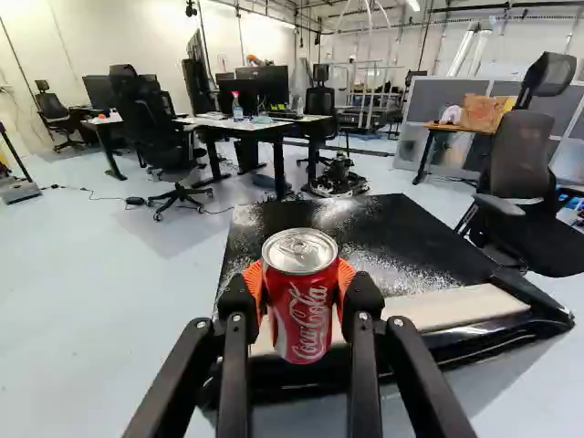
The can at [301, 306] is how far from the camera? 0.16 m.
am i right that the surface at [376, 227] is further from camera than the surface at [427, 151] No.
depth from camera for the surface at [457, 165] 2.97 m.
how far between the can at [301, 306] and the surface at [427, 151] 3.27 m.
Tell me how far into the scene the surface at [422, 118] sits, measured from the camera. 2.93 m.
